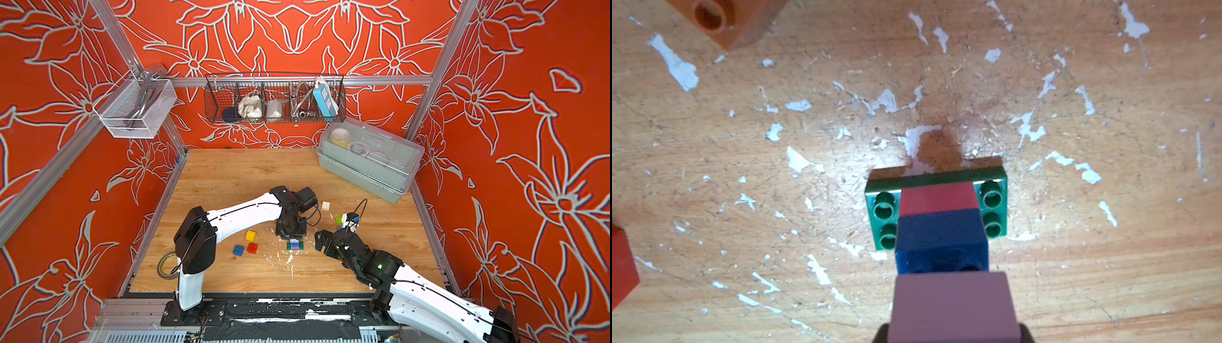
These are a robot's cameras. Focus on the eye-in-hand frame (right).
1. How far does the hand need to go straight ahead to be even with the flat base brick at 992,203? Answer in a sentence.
Only counting the approach direction, the flat base brick at 992,203 is forward of the fingertip plane by 2.2 in.
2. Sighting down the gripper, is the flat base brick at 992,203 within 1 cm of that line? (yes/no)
no
